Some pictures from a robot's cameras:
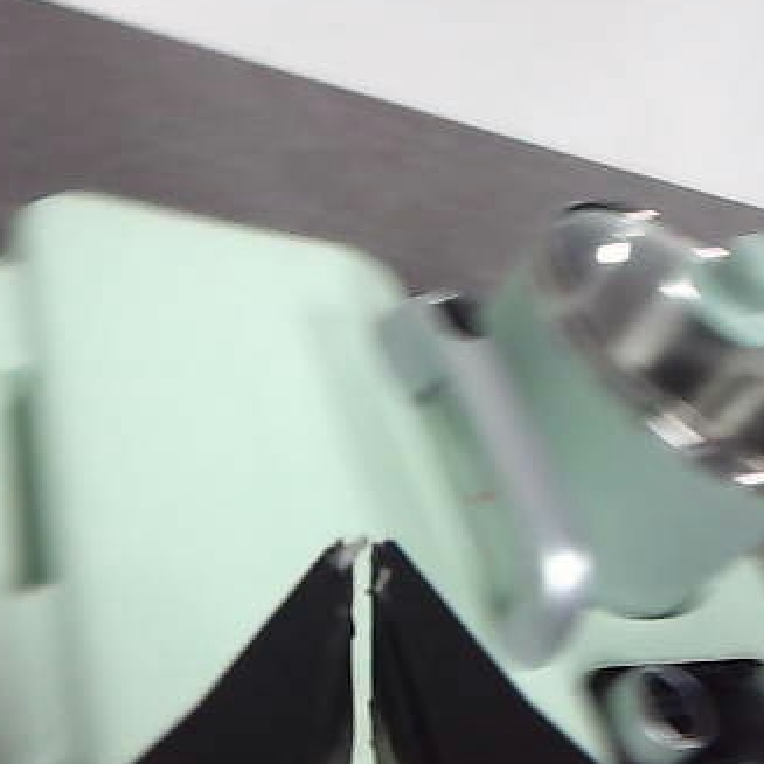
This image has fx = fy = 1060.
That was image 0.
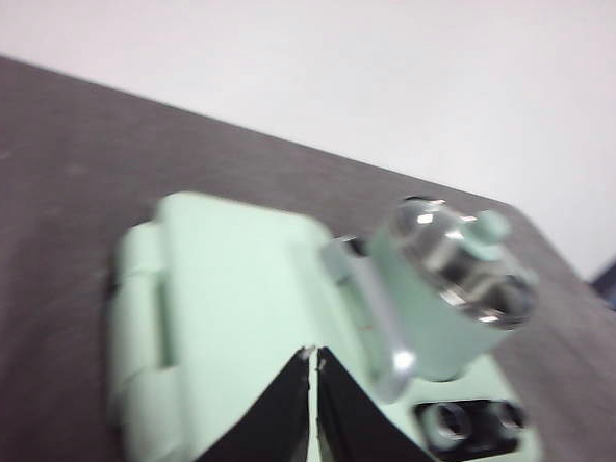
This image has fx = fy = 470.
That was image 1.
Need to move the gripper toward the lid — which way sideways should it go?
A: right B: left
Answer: A
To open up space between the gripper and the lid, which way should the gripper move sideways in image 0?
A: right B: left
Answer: B
